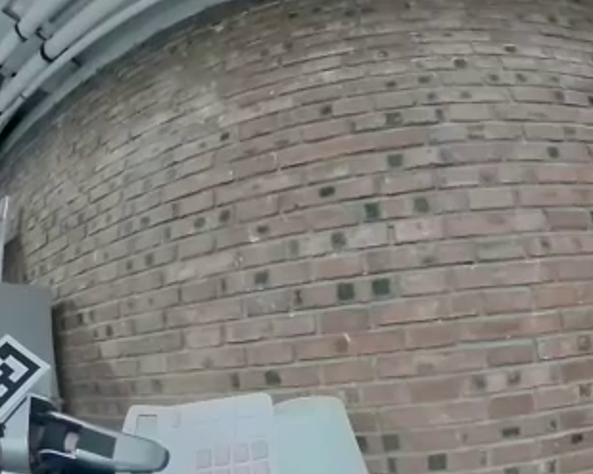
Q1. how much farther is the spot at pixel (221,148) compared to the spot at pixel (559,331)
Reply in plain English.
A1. From the camera, the spot at pixel (221,148) is more distant than the spot at pixel (559,331) by 0.421 meters.

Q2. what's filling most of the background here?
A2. a reddish-brown brick wall

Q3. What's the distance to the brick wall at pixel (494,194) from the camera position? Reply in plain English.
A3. Relative to the camera, the brick wall at pixel (494,194) sits at a depth of 0.582 meters.

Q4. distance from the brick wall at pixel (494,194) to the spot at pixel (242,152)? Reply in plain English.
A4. The distance from the brick wall at pixel (494,194) to the spot at pixel (242,152) is 0.641 meters.

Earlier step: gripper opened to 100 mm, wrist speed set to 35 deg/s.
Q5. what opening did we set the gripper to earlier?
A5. 100 mm

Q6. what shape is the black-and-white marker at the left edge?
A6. It looks square, tilted and partly cut off by the frame.

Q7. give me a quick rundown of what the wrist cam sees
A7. Mostly a brick wall dotted with dark patches, with pale pipes or rails in the top left corner. Along the bottom there's a white object with a grid of rounded squares next to a pale greenish one. A dark and grey gripper finger and a black-and-white marker show at the lower left.

